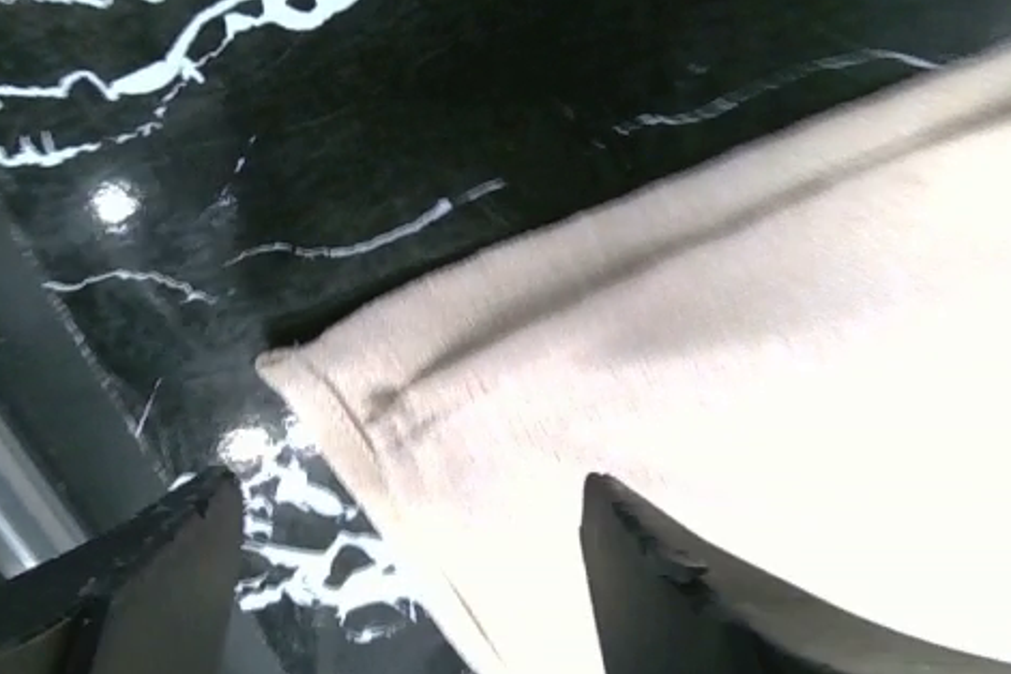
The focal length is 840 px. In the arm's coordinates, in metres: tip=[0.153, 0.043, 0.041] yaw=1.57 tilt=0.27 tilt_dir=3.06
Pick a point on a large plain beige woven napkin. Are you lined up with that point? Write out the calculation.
Large plain beige woven napkin: at (831, 344)
Going straight down, the gripper lands at: (413, 382)
Offset right in the picture: about 0.087 m
Offset up in the picture: about 0.010 m
Picture right, in the arm's axes = (cos(yaw), sin(yaw)) = (cos(1.57), sin(1.57)) = (0.001, 1.000)
Picture up, in the arm's axes = (-sin(yaw), cos(yaw)) = (-1.000, 0.001)
Move = offset right * picture right + offset up * picture up = 0.087 * (0.001, 1.000) + 0.010 * (-1.000, 0.001) = (-0.010, 0.087) m
New position = tip + move = (0.153, 0.043) + (-0.010, 0.087) = (0.143, 0.130) m
Length of the move = sqrt((-0.010)^2 + 0.087^2) = 0.088 m
Lined up (within 0.02 m)? 0.088 >= 0.02, so no
